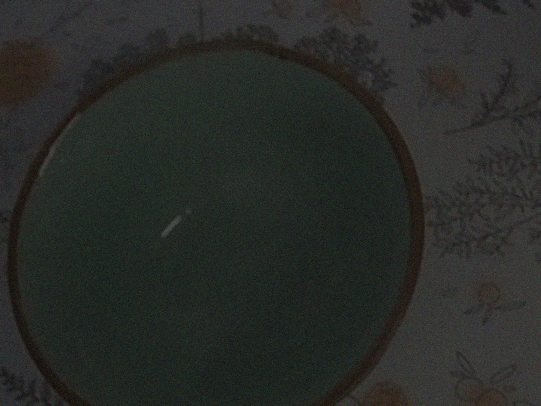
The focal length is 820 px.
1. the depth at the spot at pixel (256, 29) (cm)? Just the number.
36.2
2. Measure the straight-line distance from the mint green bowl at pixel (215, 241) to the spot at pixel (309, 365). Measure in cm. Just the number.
6.0
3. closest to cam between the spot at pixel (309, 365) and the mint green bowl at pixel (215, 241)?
spot at pixel (309, 365)
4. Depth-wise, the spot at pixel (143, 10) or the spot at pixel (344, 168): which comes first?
spot at pixel (344, 168)
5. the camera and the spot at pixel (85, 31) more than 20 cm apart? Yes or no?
Yes.
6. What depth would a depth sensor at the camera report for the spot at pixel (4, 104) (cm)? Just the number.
37.2
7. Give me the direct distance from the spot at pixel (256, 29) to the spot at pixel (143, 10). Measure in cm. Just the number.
5.1
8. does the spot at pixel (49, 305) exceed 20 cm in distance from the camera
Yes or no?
Yes.
